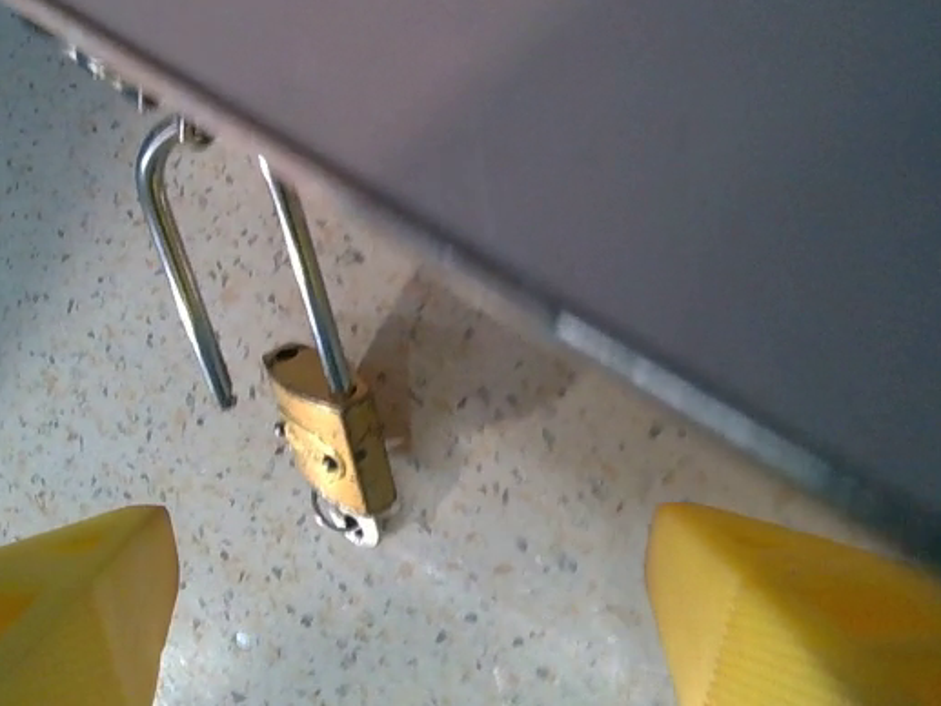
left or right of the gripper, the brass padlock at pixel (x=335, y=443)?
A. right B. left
B
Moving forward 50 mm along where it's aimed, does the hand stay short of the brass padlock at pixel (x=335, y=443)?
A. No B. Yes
A
